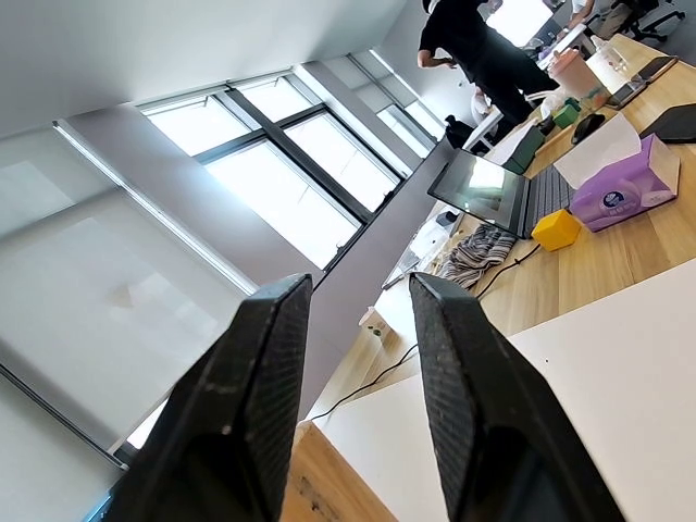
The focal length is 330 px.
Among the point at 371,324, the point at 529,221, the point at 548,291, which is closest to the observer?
the point at 548,291

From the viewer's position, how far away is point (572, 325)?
1.298 ft

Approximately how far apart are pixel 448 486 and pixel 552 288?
21.02 inches

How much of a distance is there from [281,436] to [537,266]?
63.0 cm

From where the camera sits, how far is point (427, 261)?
1172mm

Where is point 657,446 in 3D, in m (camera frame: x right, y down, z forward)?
(0.223, 0.130, 0.240)

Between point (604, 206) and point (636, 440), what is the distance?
0.368m

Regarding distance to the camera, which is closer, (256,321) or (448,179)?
(256,321)

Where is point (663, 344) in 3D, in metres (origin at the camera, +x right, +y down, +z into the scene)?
(0.274, 0.065, 0.291)

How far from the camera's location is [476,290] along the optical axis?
28.30 inches

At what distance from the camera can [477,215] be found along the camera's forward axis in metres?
0.790

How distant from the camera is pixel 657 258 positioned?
39.6cm

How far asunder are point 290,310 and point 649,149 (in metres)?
0.596

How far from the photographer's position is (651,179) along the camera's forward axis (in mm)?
439

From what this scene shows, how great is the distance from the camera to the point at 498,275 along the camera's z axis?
0.687m

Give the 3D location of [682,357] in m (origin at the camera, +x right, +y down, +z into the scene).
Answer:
(0.270, 0.071, 0.269)

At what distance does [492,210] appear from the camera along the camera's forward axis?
2.653 feet

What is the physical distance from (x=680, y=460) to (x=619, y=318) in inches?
6.36

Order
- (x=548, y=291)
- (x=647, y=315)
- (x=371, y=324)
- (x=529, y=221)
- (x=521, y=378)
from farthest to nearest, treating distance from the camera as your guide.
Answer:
1. (x=371, y=324)
2. (x=529, y=221)
3. (x=548, y=291)
4. (x=647, y=315)
5. (x=521, y=378)

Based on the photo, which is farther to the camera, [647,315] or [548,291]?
[548,291]

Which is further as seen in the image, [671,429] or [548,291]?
[548,291]

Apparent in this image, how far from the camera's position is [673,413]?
0.806ft

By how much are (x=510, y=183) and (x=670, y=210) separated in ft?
1.729
